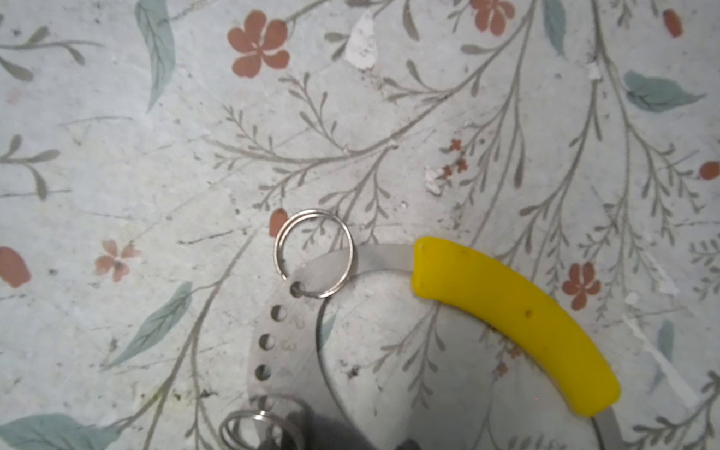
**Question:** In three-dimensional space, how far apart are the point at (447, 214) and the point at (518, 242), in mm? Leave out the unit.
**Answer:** 25

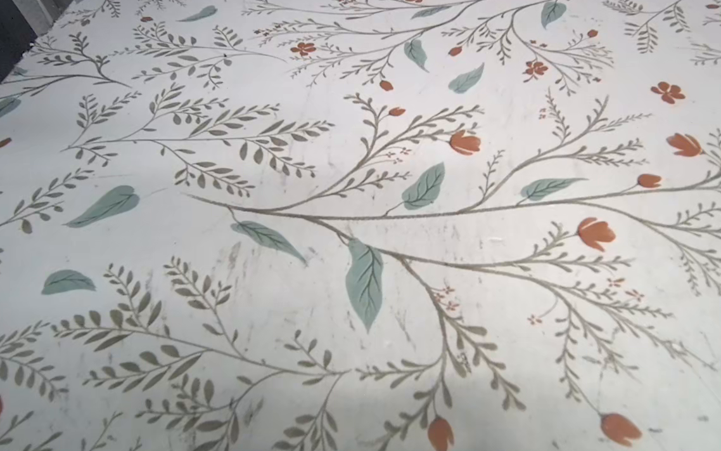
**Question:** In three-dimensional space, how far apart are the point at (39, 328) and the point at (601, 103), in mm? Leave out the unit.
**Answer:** 276

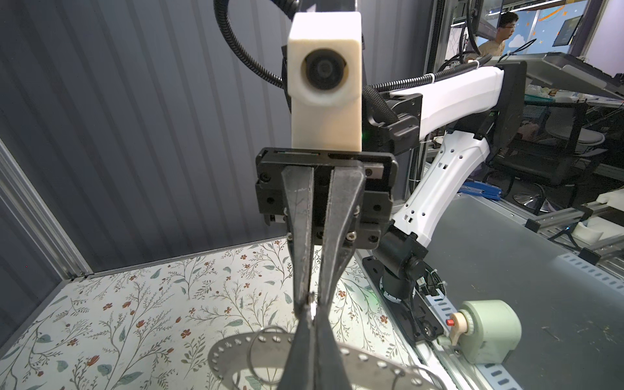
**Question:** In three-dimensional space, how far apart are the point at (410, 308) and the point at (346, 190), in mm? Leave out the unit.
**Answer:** 376

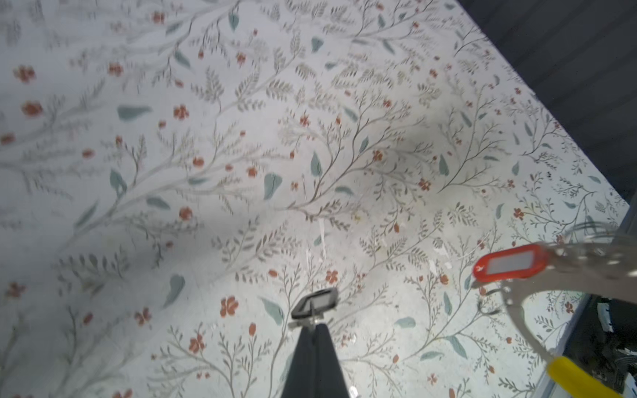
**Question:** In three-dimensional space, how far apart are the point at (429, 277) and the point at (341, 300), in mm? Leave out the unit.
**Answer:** 115

